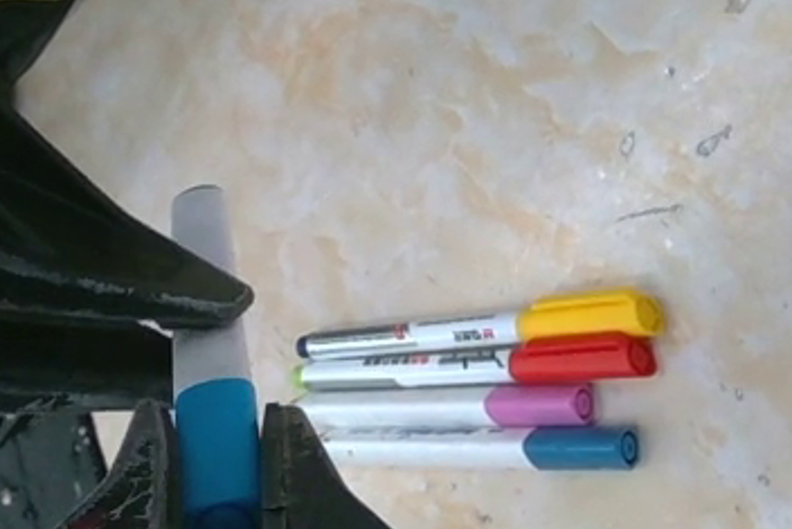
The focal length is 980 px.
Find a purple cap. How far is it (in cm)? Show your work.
Pixel: (523, 406)
Edge pixels: (484, 406), (592, 406)
Size in pixels = 592 - 484 = 108 px
Real size ≈ 3.2 cm
Distance = focal length × real size / size in pixels = 980 × 3.2 / 108 = 29.0 cm
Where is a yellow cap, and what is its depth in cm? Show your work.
Pixel: (595, 314)
Edge pixels: (520, 315), (662, 312)
Size in pixels = √((662 - 520)² + (315 - 312)²) = 142 px
Real size ≈ 4.0 cm
Distance = focal length × real size / size in pixels = 980 × 4.0 / 142 = 27.6 cm
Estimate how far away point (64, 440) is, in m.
0.508
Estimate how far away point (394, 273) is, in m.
0.346
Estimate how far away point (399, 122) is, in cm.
35.1
